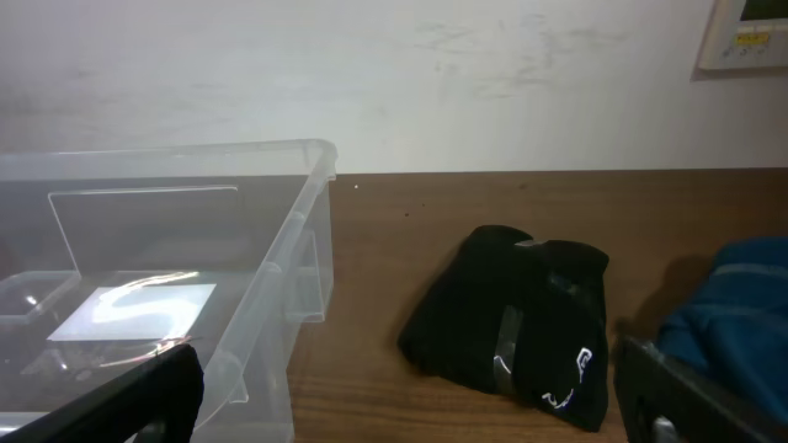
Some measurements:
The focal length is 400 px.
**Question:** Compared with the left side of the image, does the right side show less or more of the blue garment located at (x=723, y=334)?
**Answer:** more

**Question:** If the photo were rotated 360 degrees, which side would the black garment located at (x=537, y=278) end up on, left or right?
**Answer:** right

